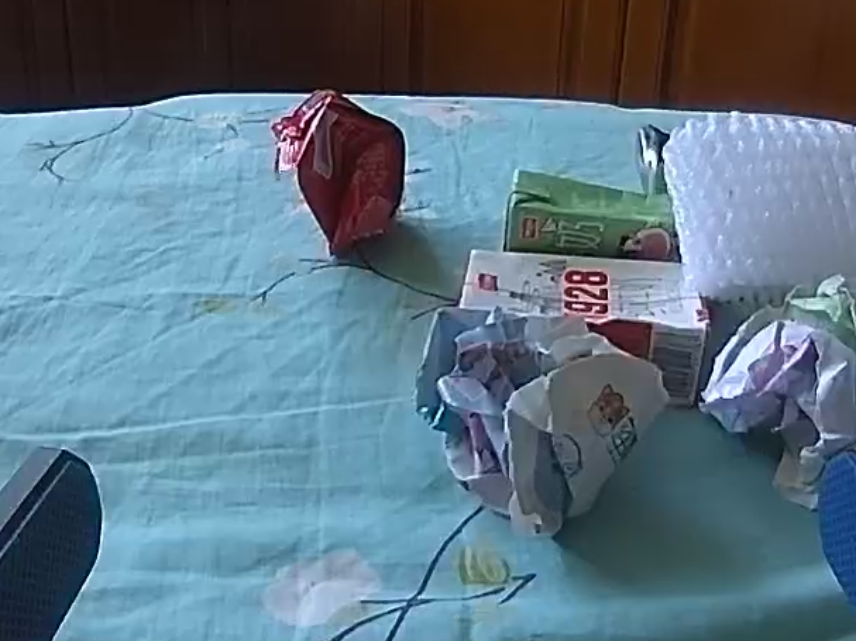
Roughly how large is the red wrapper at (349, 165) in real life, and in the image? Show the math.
True size ≈ 6.2 cm
Edges: (308, 98), (387, 226)
Size in the image = √((387 − 308)² + (226 − 98)²) = 150 px
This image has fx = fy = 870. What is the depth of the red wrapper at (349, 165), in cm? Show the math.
Distance = focal length × true size ÷ size in the image = 870 × 6.2 ÷ 150 = 36.0 cm
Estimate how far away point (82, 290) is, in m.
0.325
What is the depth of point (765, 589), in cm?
20.9
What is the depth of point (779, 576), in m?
0.212
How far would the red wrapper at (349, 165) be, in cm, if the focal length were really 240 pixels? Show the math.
Distance = focal length × true size ÷ size in the image = 240 × 6.2 ÷ 150 = 9.9 cm
